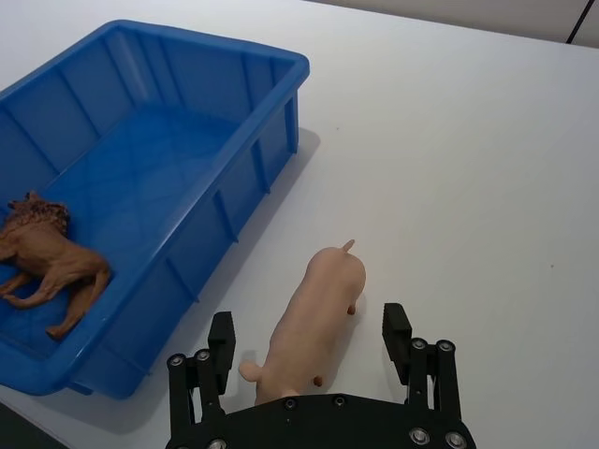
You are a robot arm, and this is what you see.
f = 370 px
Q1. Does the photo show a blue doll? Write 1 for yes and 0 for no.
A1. 0

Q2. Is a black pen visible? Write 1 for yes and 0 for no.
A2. 0

Q3. Give the pixel coordinates of the box. (Use None if it's out of view.)
A3. (150, 141)

Q4. what is distance of the table @ (468, 167) to the camera
(Use None if it's out of view.)
A4. 28.3 centimetres

